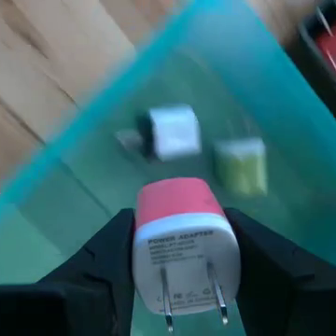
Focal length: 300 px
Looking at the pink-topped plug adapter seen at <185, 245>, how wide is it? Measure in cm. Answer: 2.9cm
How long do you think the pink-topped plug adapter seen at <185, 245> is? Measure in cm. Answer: 4.2cm
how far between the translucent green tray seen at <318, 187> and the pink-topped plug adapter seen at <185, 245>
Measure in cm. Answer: 20.4cm
